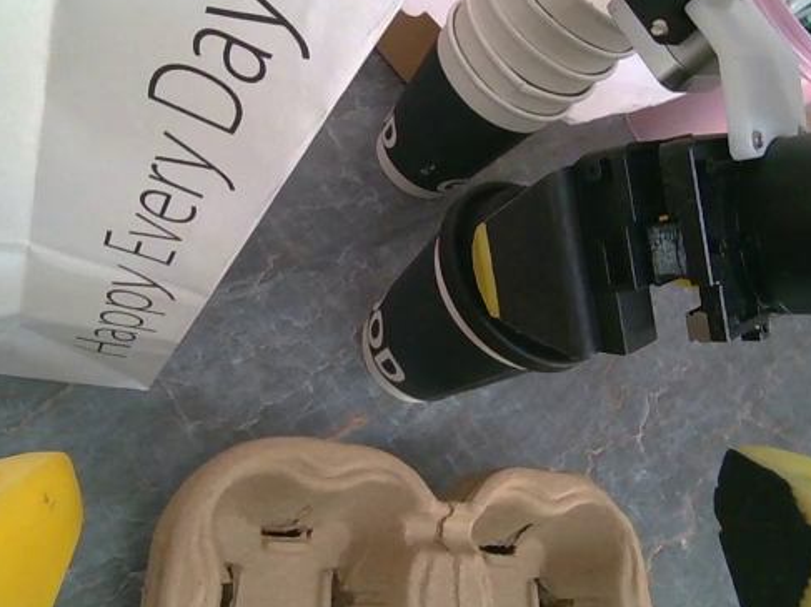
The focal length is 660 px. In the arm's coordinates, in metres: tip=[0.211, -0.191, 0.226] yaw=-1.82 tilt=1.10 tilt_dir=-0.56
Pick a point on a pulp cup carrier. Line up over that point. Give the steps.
Pulp cup carrier: at (210, 506)
Spot straight below the gripper: (143, 579)
Gap right in the image ≈ 0.015 m
Gap up in the image ≈ 0.022 m
Image right, in the arm's axes = (cos(yaw), sin(yaw)) = (cos(-1.82), sin(-1.82)) = (-0.247, -0.969)
Image up, in the arm's axes = (-sin(yaw), cos(yaw)) = (0.969, -0.247)
Move = gap right × image right + gap up × image up = 0.015 × (-0.247, -0.969) + 0.022 × (0.969, -0.247) = (0.018, -0.020) m
New position = tip + move = (0.211, -0.191) + (0.018, -0.020) = (0.229, -0.211) m
Distance to move = √(0.018² + (-0.020)²) = 0.027 m
Lined up before the move (within 0.02 m)? 0.027 ≥ 0.02, so no
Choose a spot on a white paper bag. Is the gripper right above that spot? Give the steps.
White paper bag: at (27, 90)
Spot straight below the gripper: (143, 579)
Gap right in the image ≈ -0.067 m
Gap up in the image ≈ 0.080 m
Image right, in the arm's axes = (cos(yaw), sin(yaw)) = (cos(-1.82), sin(-1.82)) = (-0.247, -0.969)
Image up, in the arm's axes = (-sin(yaw), cos(yaw)) = (0.969, -0.247)
Move = gap right × image right + gap up × image up = -0.067 × (-0.247, -0.969) + 0.080 × (0.969, -0.247) = (0.094, 0.045) m
New position = tip + move = (0.211, -0.191) + (0.094, 0.045) = (0.305, -0.146) m
Distance to move = √(0.094² + 0.045²) = 0.104 m
Lined up (within 0.02 m)? 0.104 ≥ 0.02, so no
